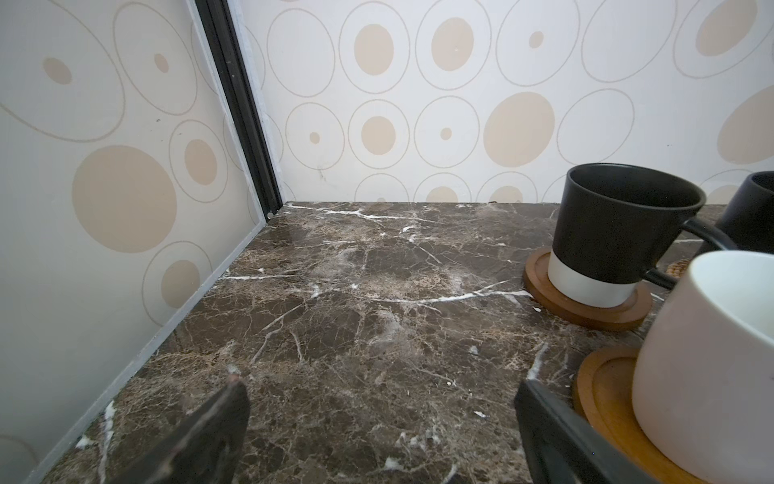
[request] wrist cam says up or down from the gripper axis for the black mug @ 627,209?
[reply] up
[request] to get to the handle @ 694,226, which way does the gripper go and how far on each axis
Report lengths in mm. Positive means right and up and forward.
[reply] 221, 12, 110
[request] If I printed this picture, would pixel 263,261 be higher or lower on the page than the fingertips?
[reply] higher
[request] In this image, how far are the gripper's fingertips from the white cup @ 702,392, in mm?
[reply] 171
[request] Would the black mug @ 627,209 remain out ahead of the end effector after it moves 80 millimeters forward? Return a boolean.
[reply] true
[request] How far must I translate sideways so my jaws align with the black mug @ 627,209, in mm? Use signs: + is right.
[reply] 179
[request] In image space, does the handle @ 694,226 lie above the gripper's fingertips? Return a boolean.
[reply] true
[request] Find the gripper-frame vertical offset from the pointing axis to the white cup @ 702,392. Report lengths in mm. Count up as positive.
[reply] -38
